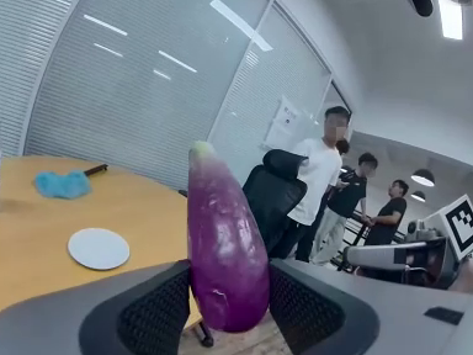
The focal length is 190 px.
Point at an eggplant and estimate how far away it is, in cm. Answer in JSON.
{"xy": [223, 244], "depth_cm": 10.4}
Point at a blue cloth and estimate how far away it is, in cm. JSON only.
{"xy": [60, 181], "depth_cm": 51.3}
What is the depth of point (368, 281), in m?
0.066
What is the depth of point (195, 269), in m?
0.102
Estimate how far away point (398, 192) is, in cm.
184.8
